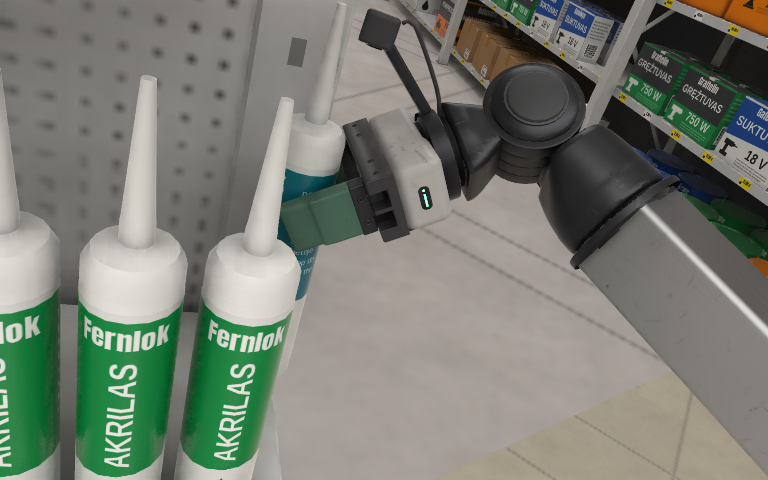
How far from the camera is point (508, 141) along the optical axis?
0.43 metres

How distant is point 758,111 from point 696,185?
744mm

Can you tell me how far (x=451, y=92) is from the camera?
474.4cm

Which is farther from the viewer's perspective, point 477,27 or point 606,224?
point 477,27

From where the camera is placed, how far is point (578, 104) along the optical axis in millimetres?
429

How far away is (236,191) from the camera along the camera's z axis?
543 mm

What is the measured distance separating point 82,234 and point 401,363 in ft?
5.00

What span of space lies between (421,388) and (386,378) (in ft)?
0.37

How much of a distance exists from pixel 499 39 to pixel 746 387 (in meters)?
4.75

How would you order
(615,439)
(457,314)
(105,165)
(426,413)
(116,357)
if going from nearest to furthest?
(116,357) < (105,165) < (426,413) < (615,439) < (457,314)

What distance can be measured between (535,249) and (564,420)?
1092 millimetres

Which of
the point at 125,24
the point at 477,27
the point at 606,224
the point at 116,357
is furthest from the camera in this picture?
the point at 477,27

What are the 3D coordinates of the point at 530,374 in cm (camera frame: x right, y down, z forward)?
(50.1, 46.0, 210.4)

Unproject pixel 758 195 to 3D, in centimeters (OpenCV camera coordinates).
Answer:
(144.6, -17.2, 237.7)

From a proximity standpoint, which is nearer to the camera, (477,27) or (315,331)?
(315,331)

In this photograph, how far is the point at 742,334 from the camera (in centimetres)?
36.3

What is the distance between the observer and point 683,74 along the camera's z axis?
2.86 meters

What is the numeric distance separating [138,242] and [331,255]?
2.11 metres

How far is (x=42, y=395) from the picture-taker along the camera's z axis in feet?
1.02

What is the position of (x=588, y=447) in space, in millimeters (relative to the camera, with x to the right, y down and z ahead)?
(625, 634, 1881)

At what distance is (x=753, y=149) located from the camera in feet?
8.00

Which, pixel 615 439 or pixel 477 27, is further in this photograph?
pixel 477 27

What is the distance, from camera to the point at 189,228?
0.56 meters
